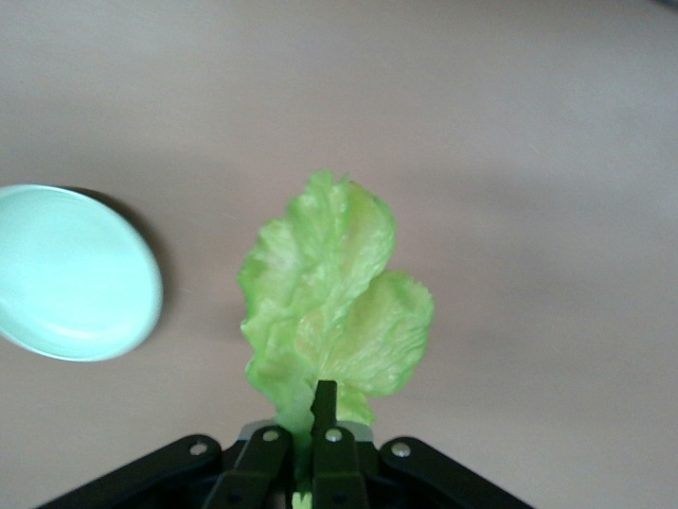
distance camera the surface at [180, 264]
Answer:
Approximately 44.4 cm.
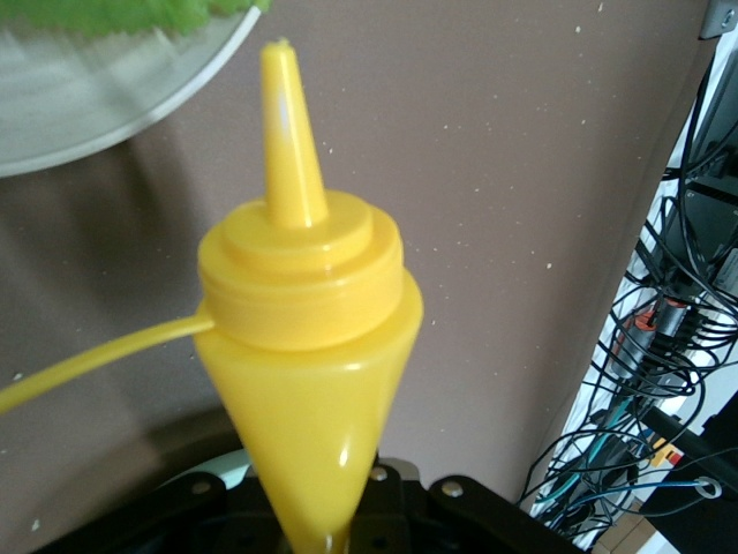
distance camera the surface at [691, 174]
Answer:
Approximately 43.1 cm.
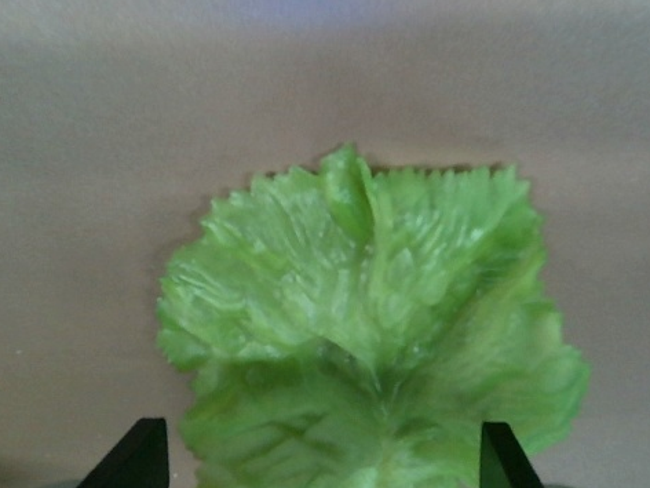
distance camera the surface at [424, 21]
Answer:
Approximately 12.3 cm.
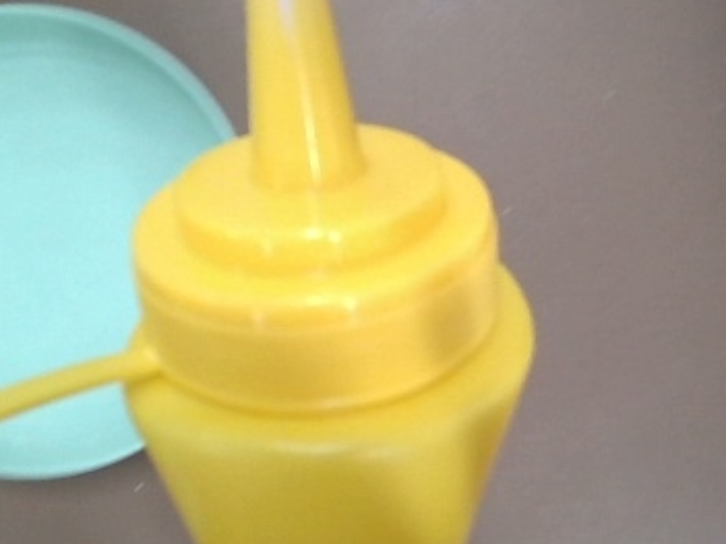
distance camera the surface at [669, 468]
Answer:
Approximately 36.2 cm.
